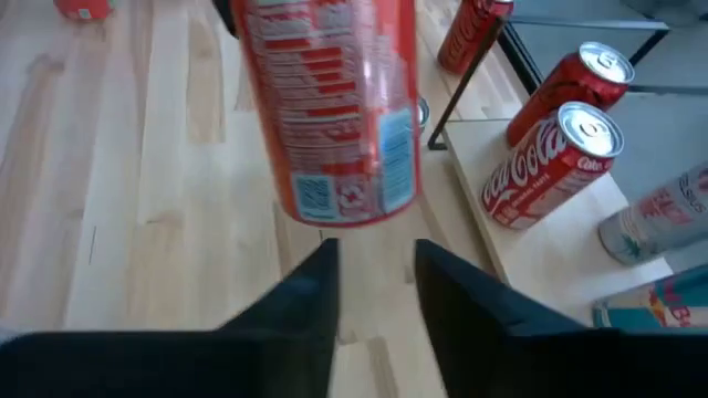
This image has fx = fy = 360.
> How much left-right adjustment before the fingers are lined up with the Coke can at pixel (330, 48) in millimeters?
17 mm to the left
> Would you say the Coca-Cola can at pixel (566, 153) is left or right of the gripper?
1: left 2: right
2: right
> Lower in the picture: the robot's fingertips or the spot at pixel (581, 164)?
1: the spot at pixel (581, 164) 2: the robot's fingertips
2: the robot's fingertips
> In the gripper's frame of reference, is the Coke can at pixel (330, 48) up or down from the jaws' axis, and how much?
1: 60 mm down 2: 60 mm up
2: 60 mm up
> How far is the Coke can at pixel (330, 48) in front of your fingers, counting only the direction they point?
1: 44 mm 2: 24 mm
2: 24 mm
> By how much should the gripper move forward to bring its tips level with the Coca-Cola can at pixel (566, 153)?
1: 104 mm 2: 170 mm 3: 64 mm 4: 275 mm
2: 170 mm
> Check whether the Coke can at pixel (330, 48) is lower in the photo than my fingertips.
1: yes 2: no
2: no
